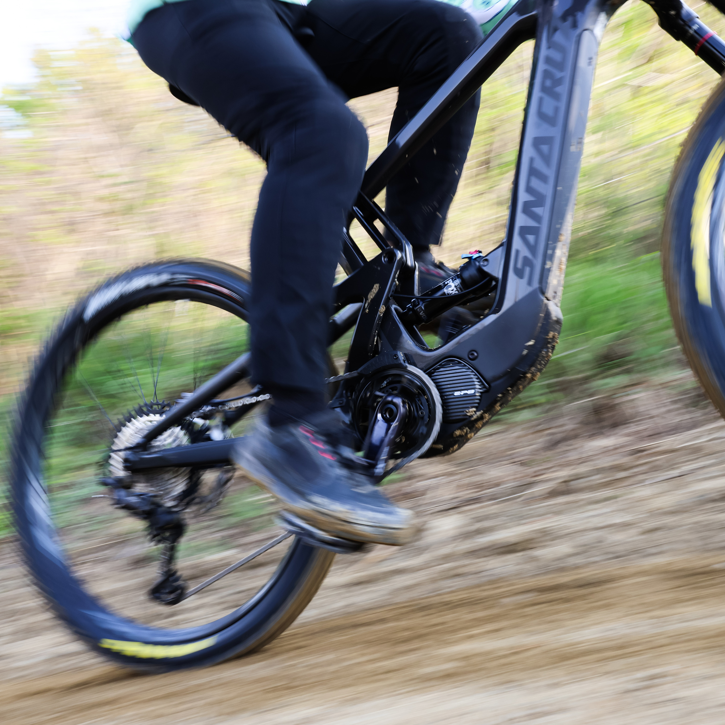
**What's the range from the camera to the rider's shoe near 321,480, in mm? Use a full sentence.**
The rider's shoe near 321,480 lies at roughly 1321 mm from the camera.

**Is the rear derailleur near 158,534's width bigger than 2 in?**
yes

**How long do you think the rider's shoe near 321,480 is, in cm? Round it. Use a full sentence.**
The maximum extent of the rider's shoe near 321,480 is roughly 28 cm.

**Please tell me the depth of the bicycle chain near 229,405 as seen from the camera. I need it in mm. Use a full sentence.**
Relative to the camera, the bicycle chain near 229,405 sits at a depth of 1645 mm.

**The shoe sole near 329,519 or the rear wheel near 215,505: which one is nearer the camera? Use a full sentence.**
The nearer to the camera, of the shoe sole near 329,519 and the rear wheel near 215,505, is the shoe sole.

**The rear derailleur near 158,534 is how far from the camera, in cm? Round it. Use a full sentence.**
The rear derailleur near 158,534 has a depth from the camera of 171 cm.

